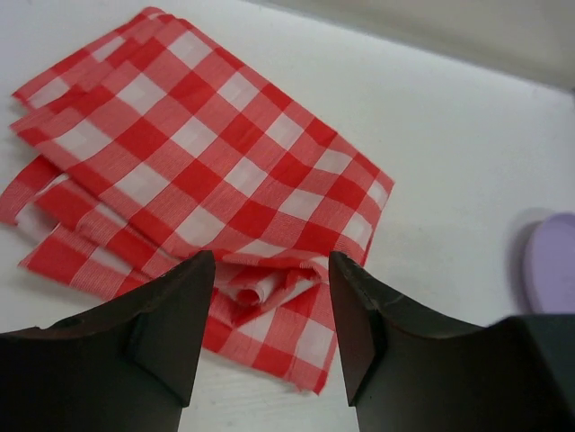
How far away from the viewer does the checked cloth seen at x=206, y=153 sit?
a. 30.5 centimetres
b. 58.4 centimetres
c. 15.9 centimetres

a

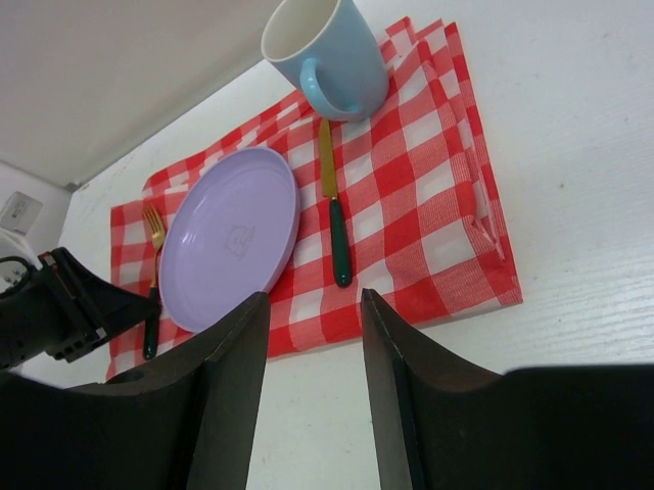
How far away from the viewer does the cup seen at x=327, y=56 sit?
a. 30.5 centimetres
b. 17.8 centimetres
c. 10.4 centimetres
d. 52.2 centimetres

a

